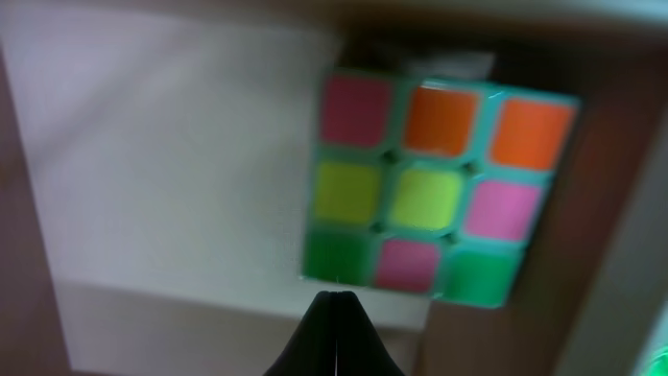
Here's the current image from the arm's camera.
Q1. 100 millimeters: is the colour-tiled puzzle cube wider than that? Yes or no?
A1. No

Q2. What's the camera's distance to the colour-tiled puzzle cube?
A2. 75 millimeters

